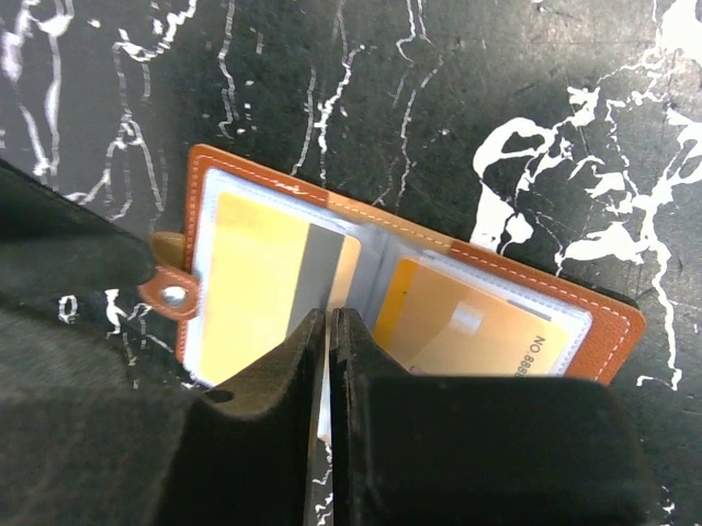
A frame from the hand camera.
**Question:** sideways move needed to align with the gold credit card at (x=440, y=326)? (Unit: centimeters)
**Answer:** Right 4cm.

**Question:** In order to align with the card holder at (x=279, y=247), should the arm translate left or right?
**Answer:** Left.

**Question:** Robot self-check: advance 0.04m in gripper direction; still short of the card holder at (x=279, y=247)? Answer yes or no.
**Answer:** No.

